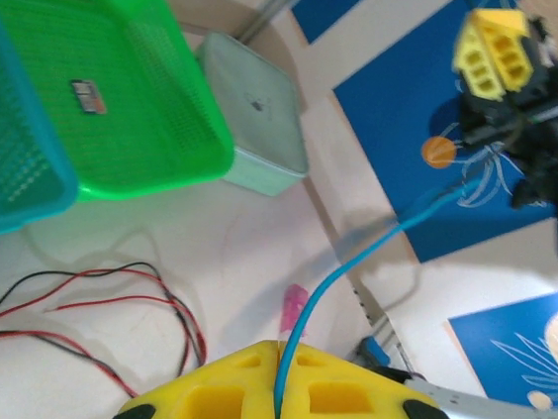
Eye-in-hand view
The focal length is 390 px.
How far is the point at [321, 118] from me, looking through this camera? Measure in inches. Use a full sentence.
The picture puts the point at [321, 118] at a depth of 34.6 in.

For this image, determine the depth of the point at [34, 125]. Measure in inches. Use a full sentence.
The range from the camera to the point at [34, 125] is 14.5 in.

Quick one: depth of the point at [529, 310]? Measure in inches. Use a full sentence.
In camera coordinates, the point at [529, 310] has a depth of 27.8 in.

depth of the point at [455, 340]
Measure in inches. Use a full sentence.
In this image, the depth of the point at [455, 340] is roughly 31.2 in.

Does the camera see the point at [523, 356] at a greater distance than the point at [521, 34]?
Yes

From where this photo was taken, how far away is the point at [320, 193]? Measure in inches. Use a full sentence.
In this image, the depth of the point at [320, 193] is roughly 36.0 in.

how far the point at [34, 125] from the point at [320, 193]
Measure in inches. Use a full sentence.
distance from the point at [34, 125] to the point at [320, 193] is roughly 25.2 in

